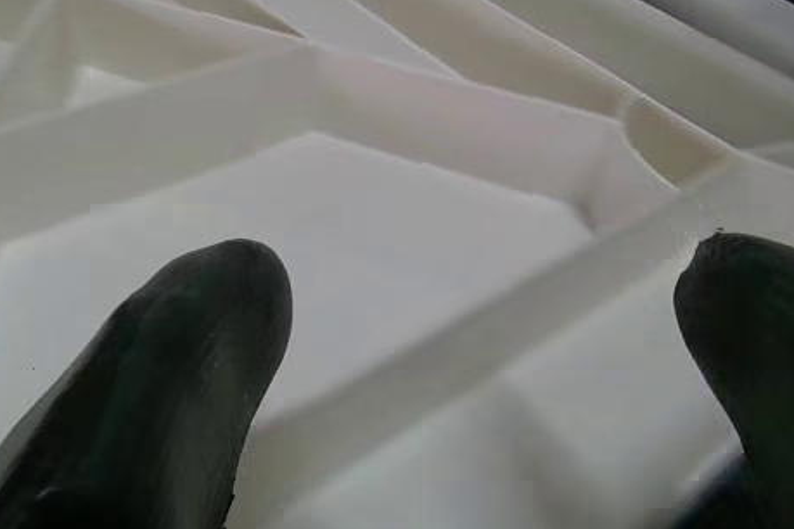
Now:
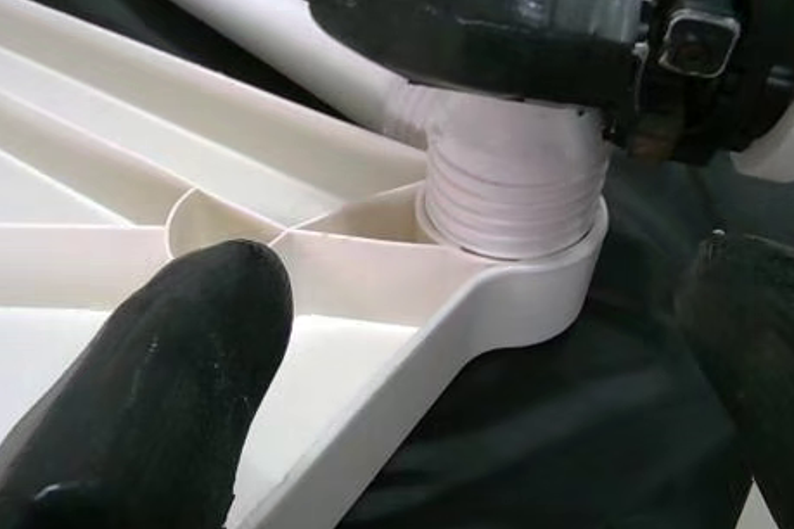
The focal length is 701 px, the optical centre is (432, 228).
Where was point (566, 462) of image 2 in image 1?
out of view
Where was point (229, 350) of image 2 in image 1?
on the gripper
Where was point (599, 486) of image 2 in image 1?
out of view
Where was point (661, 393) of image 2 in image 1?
out of view
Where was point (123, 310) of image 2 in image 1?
on the gripper
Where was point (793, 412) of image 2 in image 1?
on the gripper
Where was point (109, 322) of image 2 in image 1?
on the gripper
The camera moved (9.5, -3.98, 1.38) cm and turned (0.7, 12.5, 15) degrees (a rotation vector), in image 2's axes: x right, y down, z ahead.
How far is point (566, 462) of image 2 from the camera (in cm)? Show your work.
Same point in image 1: out of view, so can't triangulate
Estimated depth ≈ 17.5 cm
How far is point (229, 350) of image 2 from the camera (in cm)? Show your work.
Same point in image 1: it moves with the camera, so can't triangulate
Estimated depth ≈ 7.8 cm
